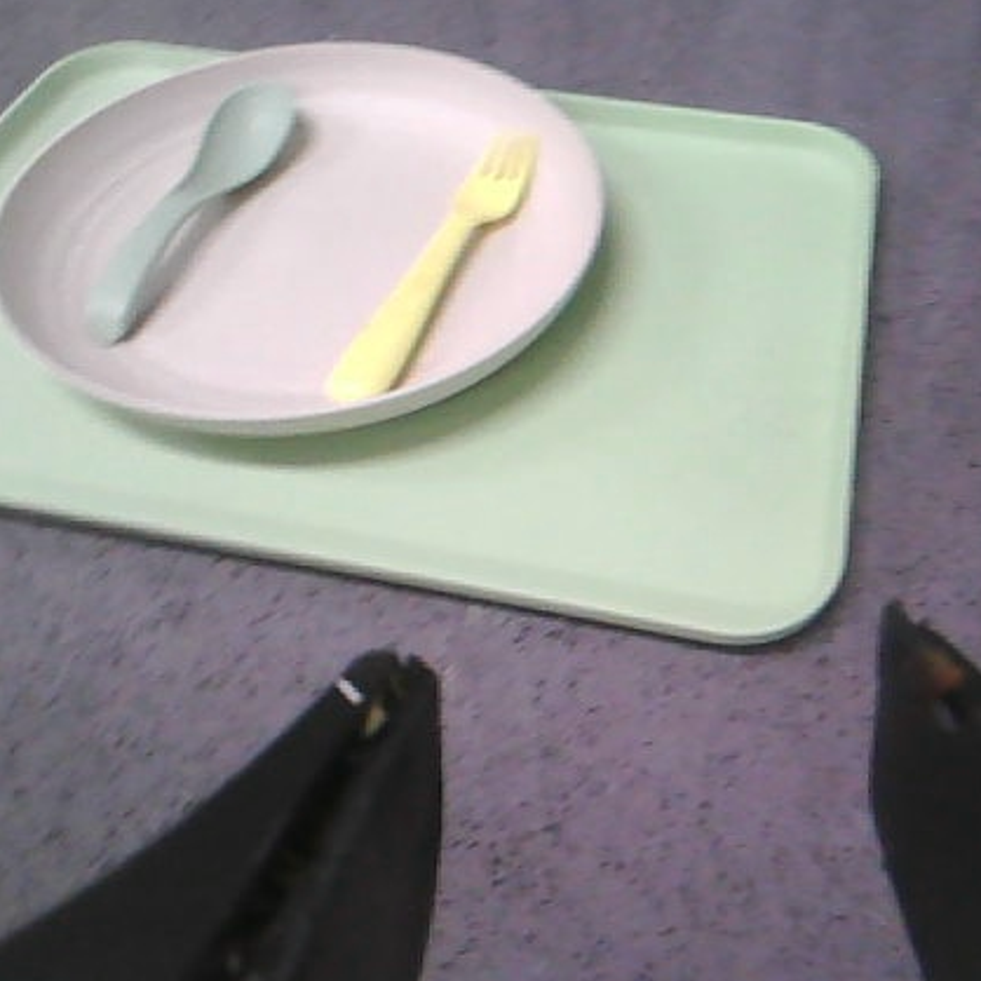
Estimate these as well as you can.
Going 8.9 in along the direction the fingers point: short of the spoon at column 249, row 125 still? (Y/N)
Y

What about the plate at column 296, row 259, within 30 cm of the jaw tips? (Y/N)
N

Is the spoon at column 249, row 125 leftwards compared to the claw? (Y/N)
Y

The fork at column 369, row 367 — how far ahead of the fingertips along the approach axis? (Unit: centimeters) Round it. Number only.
28

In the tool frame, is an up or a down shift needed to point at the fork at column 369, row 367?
down

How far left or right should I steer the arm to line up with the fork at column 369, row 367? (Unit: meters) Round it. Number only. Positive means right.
-0.09

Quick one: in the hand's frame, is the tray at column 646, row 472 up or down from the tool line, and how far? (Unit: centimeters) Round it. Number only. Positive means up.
-8

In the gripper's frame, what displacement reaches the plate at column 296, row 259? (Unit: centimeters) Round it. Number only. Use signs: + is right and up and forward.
[-14, -3, 35]

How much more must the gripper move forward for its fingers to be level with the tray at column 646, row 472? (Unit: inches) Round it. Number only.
10

